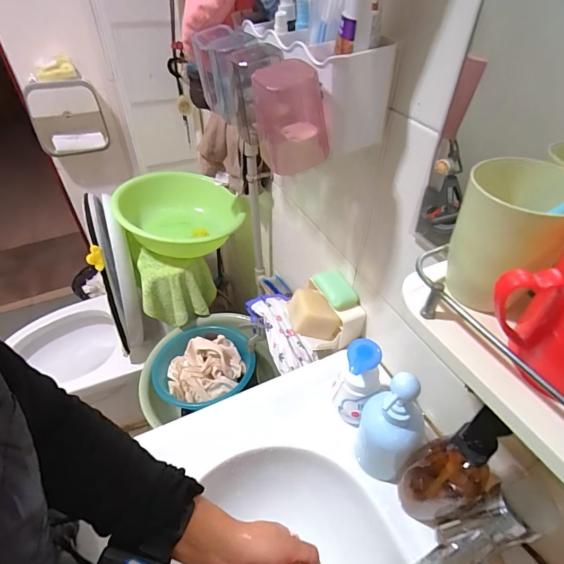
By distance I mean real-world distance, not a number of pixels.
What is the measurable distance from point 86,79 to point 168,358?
0.978 metres

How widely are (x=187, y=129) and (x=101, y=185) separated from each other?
475mm

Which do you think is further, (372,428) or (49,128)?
(49,128)

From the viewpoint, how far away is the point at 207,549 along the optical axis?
0.348m

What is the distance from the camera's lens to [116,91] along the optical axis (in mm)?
1146

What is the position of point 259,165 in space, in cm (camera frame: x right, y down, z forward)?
(-4.8, -24.7, 77.3)

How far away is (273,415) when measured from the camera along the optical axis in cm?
56.3

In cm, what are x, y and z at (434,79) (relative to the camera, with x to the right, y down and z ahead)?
(15.2, -20.2, 36.3)

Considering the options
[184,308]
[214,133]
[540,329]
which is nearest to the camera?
[540,329]

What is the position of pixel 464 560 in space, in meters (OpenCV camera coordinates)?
(0.180, 0.275, 0.358)

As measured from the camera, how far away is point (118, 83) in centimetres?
111.0

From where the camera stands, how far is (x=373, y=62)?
368 mm

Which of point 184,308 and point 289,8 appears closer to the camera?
point 289,8

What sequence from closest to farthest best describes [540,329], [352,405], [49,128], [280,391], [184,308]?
1. [540,329]
2. [352,405]
3. [280,391]
4. [184,308]
5. [49,128]

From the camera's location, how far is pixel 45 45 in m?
1.131

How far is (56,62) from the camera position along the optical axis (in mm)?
1142

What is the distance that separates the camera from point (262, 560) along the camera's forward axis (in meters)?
0.355

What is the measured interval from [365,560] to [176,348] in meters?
0.616

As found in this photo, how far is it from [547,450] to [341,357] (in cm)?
39.8

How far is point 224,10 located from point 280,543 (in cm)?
67.3

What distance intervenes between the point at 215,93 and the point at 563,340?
54.6cm

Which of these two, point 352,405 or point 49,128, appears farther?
point 49,128

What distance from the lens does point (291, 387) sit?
0.586 metres
